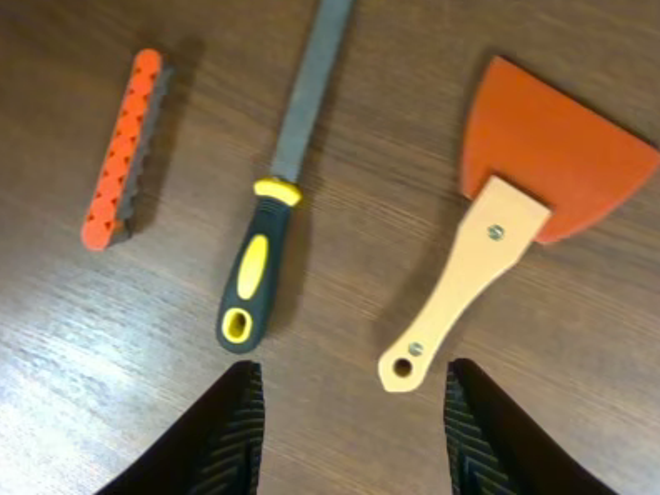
Are my fingertips within 30 centimeters of the pale wooden handle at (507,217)? Answer yes or no.

yes

Are my fingertips within 40 centimeters of the orange blade at (540,142)? Answer yes or no.

yes

Are my fingertips within 11 centimeters of the orange strip at (102,222)? Answer yes or no.

no

